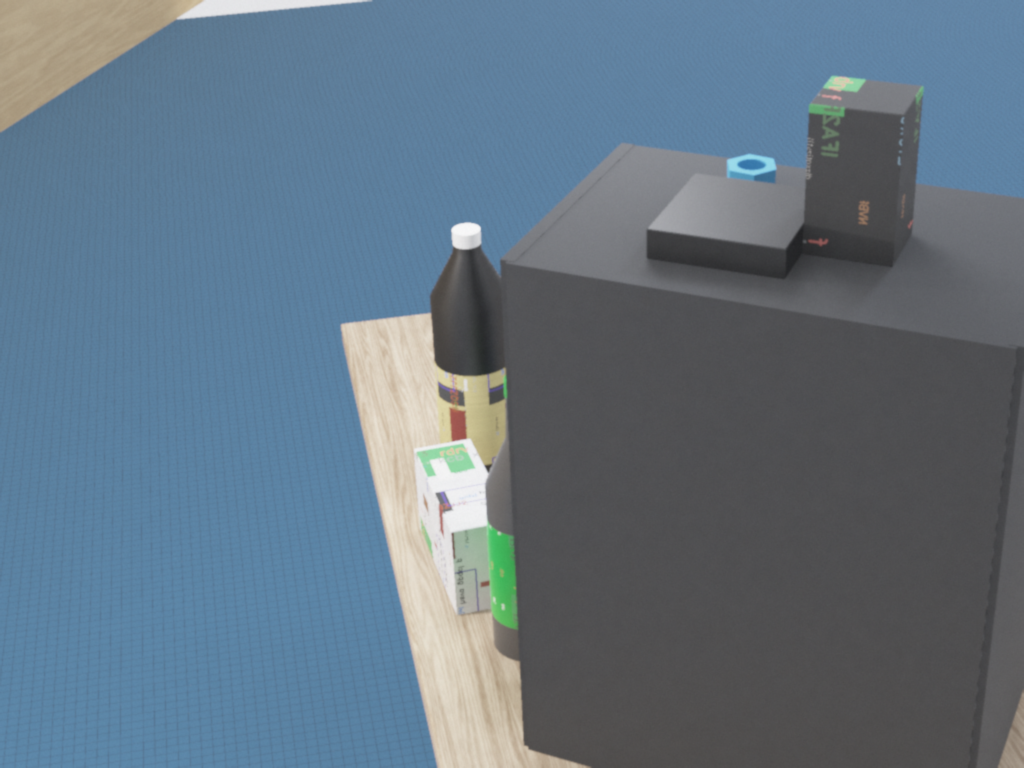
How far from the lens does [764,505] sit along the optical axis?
4.533 feet

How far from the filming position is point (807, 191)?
134.4cm

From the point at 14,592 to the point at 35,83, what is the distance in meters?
2.672

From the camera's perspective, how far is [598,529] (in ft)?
4.808

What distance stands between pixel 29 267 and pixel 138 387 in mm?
769

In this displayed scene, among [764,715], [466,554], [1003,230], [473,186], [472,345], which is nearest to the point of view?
[1003,230]

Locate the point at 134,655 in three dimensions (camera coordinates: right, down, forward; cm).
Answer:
(-67.5, 48.5, 314.8)

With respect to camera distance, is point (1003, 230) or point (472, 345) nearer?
point (1003, 230)

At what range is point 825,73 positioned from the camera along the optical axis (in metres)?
5.583

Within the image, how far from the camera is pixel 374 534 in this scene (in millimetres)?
3449

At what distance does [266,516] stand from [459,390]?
5.454 ft

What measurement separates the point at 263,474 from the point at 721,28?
2.998m

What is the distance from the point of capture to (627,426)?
4.602 feet

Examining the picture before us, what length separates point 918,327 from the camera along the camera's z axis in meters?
1.260

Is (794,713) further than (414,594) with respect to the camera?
No

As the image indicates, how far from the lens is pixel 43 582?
335.3cm

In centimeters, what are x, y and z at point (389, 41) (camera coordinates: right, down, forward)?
(-41.9, -117.2, 602.5)
